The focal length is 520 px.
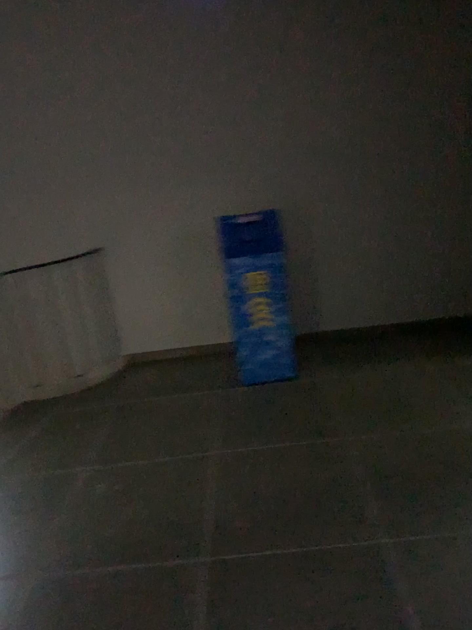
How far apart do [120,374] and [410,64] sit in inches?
115

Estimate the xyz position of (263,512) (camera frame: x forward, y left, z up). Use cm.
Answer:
(216, -12, -84)

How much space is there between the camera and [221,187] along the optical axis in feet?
12.1

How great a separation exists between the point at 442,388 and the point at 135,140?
2.54 metres

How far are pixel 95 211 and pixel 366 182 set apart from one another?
1.92 m

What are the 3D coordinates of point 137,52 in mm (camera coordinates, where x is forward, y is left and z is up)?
(3445, 638, 1682)

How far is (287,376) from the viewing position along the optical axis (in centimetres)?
337

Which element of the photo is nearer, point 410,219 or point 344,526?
point 344,526

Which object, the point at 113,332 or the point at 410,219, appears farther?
the point at 113,332

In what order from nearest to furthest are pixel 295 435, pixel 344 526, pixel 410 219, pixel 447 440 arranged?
1. pixel 344 526
2. pixel 447 440
3. pixel 295 435
4. pixel 410 219

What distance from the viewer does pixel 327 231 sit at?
377 cm

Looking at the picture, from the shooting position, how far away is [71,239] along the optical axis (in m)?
3.80

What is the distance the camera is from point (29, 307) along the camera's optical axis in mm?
3965

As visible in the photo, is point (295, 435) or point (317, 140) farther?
point (317, 140)

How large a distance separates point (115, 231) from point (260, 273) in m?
1.23

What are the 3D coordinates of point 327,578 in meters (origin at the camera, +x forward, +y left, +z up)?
(1.79, -0.31, -0.92)

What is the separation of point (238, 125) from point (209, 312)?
1.35 meters

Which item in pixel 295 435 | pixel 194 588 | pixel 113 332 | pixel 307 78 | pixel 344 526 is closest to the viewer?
pixel 194 588

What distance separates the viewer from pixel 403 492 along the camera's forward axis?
7.10 ft

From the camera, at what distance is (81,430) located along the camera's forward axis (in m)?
3.07

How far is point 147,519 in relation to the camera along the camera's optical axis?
2.21m

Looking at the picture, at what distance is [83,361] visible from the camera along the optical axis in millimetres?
4047

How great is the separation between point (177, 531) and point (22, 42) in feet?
10.4
